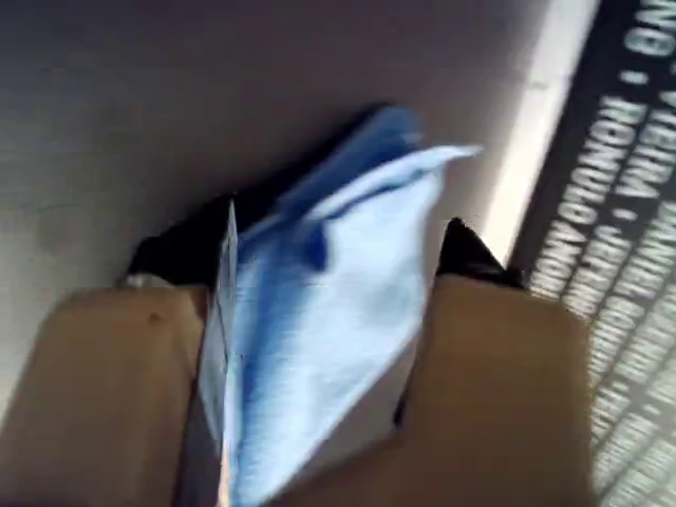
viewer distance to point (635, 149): 53 centimetres
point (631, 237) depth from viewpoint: 59 centimetres
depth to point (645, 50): 48 centimetres
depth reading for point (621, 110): 52 centimetres
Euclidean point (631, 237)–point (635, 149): 10 centimetres
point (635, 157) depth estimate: 54 centimetres
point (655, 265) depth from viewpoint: 59 centimetres
